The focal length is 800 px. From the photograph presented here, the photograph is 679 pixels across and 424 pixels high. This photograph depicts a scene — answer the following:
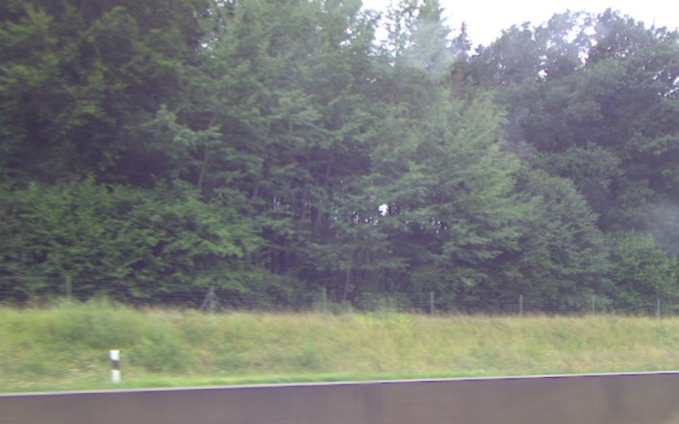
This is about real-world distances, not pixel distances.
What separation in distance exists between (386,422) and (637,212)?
58.8 meters

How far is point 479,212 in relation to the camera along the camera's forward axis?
4740 centimetres

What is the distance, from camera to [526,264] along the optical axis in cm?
4913

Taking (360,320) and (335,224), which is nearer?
(360,320)

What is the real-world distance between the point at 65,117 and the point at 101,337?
14.6 meters

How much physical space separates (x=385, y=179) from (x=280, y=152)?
603cm

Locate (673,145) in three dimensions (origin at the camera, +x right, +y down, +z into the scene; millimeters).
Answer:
(25333, -4765, 61038)

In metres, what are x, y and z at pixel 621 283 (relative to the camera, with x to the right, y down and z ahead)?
(20.27, 4.91, 56.77)

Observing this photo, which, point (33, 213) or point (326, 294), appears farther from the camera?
point (326, 294)

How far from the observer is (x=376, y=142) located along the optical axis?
43.3m

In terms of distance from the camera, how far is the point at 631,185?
61.3m

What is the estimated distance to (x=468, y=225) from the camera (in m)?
47.7

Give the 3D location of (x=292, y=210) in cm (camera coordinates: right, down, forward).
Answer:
(-301, -4, 5208)

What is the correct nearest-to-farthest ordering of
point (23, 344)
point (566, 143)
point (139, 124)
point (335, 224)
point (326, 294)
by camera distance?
point (23, 344), point (139, 124), point (326, 294), point (335, 224), point (566, 143)

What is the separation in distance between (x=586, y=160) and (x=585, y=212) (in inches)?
252

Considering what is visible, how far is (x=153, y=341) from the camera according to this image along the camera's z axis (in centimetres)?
2470

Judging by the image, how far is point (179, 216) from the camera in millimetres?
38478

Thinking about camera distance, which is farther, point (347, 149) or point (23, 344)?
point (347, 149)

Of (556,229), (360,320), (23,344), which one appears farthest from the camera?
(556,229)

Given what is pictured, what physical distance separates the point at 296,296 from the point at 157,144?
36.3ft

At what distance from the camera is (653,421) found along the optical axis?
7.30 metres

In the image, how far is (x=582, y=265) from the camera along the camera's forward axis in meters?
52.4

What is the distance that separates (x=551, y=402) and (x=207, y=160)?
130ft
